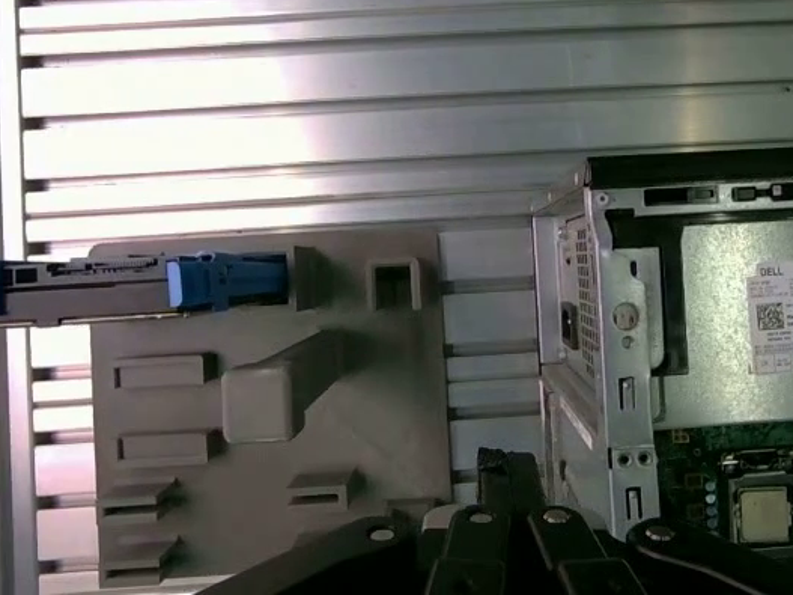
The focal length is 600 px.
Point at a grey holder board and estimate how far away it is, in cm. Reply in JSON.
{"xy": [236, 511], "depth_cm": 36.4}
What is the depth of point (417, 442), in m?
0.369
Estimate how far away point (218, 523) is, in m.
0.363
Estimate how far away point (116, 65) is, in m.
0.379
